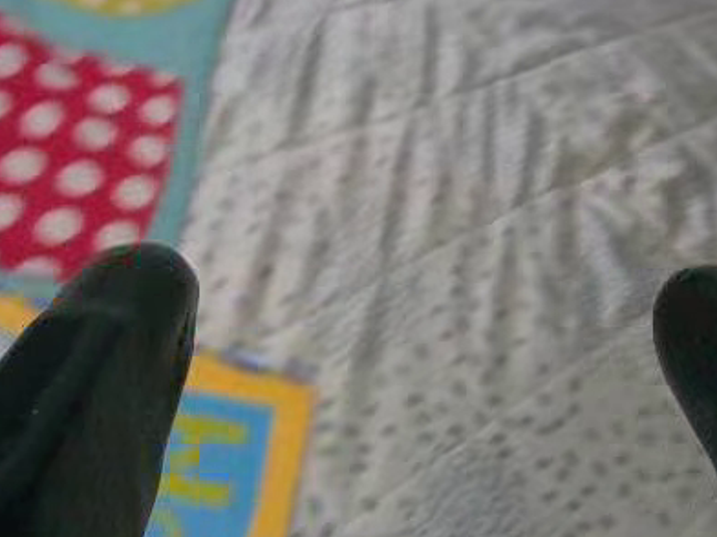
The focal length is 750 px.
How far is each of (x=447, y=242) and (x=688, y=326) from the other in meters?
0.347

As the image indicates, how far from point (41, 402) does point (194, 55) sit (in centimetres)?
42.2

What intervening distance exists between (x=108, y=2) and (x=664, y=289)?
0.438m

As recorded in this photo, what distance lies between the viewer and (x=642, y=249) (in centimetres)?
48.6

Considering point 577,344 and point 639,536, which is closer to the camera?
point 639,536

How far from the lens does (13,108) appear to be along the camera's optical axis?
397mm

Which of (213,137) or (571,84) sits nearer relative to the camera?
(213,137)

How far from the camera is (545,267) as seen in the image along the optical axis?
453 millimetres

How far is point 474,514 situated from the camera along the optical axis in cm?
35.8

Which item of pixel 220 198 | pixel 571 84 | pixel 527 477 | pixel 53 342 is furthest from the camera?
pixel 571 84

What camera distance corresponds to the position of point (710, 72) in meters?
0.627

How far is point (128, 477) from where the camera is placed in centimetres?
8.1

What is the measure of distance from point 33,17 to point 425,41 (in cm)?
26.2

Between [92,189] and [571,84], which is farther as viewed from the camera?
[571,84]

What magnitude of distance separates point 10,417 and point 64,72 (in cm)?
39.7

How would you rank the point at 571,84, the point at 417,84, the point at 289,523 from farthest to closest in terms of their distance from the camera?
the point at 571,84 > the point at 417,84 > the point at 289,523

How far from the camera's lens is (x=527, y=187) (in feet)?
1.593

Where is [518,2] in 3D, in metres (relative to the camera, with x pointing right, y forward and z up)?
(0.132, 0.597, 0.220)

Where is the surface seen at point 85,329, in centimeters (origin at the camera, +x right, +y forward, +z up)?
(-2.8, 7.6, -0.6)

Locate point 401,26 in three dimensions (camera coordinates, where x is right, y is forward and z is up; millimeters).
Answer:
(32, 538, 179)

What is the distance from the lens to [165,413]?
9.2 centimetres

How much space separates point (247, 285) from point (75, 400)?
0.322m

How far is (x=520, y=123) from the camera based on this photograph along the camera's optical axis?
1.697ft
